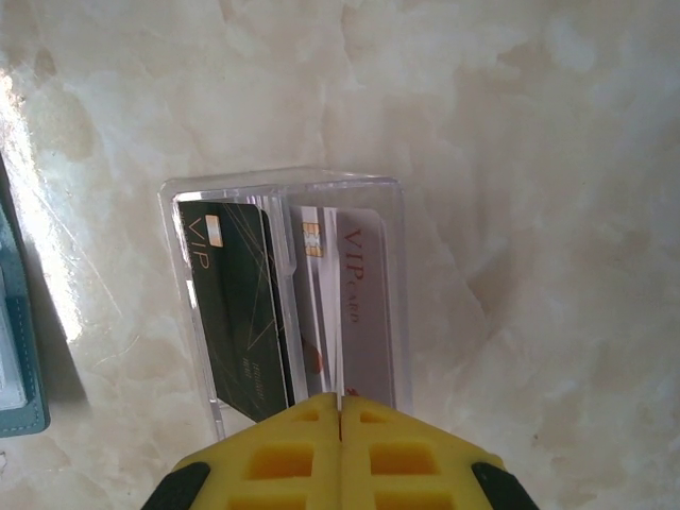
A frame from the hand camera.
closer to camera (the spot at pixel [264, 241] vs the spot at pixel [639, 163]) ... spot at pixel [264, 241]
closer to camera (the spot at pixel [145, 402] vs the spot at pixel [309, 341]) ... spot at pixel [309, 341]
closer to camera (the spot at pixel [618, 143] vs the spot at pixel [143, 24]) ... spot at pixel [143, 24]
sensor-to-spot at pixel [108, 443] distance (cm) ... 19.4
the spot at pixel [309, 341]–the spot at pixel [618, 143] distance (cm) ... 15.8
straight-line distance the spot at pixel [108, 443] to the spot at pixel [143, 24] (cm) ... 18.1
